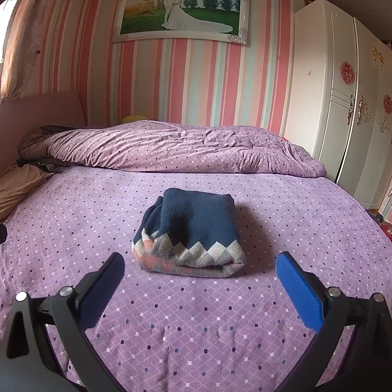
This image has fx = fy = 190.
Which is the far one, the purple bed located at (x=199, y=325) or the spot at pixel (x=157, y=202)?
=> The spot at pixel (x=157, y=202).
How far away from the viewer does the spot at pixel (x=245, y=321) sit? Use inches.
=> 12.4 in.
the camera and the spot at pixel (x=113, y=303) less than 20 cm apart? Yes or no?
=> No.
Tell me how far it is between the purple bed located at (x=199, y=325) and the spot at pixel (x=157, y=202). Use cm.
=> 40.1 cm.
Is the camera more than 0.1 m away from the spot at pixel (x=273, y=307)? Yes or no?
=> Yes.
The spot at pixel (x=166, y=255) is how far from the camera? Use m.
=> 0.393 m.
